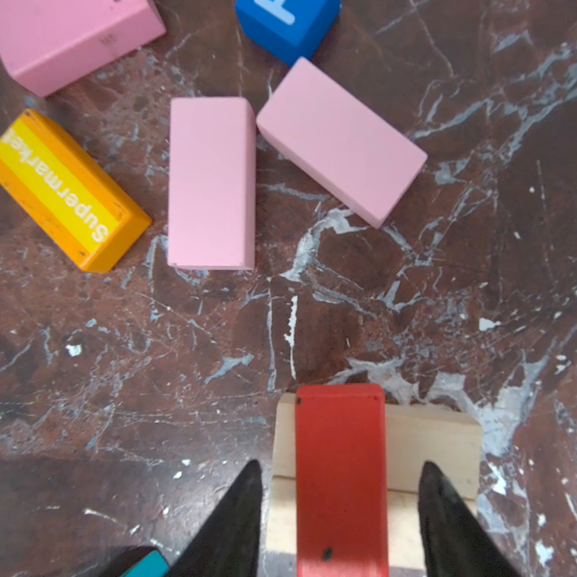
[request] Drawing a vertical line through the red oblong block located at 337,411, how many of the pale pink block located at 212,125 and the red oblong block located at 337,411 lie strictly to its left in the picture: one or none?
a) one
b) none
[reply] a) one
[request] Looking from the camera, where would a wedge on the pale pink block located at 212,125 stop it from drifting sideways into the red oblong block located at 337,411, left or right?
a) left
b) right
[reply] b) right
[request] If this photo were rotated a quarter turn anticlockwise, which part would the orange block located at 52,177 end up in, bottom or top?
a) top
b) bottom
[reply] b) bottom
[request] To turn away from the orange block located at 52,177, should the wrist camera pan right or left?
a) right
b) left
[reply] a) right
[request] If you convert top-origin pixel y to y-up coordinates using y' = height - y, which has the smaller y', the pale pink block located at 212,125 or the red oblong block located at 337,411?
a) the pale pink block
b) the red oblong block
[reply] b) the red oblong block
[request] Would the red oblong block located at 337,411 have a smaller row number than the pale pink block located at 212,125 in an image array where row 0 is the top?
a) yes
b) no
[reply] b) no
